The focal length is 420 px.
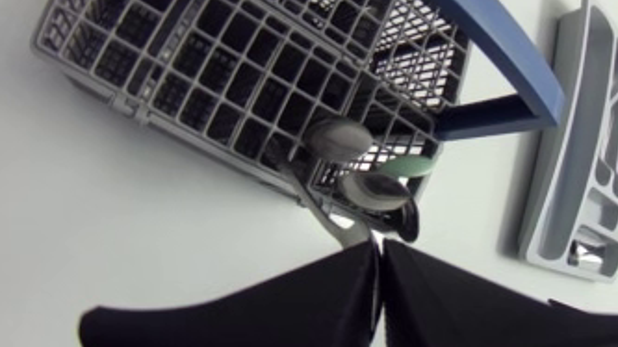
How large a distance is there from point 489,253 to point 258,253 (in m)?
0.26

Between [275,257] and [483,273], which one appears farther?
[483,273]

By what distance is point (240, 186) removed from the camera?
0.32 metres

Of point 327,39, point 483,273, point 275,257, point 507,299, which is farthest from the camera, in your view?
point 483,273

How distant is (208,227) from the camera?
0.31m

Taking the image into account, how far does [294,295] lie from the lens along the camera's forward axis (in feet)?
0.21

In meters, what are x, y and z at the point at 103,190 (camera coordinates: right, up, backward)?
(-0.148, -0.014, -0.275)

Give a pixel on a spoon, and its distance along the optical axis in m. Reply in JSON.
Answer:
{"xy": [338, 140], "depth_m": 0.215}

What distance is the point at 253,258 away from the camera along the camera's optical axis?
32.4 cm

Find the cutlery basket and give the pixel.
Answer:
(177, 45)

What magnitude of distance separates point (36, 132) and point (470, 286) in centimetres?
29.3

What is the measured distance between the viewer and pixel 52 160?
0.848 feet

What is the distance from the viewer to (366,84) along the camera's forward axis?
8.81 inches

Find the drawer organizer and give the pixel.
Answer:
(568, 82)

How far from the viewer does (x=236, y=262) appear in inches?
12.56

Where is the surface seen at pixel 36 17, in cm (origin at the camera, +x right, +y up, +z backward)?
(-20.3, 10.5, -24.3)

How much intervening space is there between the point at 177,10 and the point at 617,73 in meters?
0.62

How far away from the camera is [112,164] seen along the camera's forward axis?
0.910ft

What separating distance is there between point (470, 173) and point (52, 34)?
0.39 meters

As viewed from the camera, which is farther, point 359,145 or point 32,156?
point 32,156
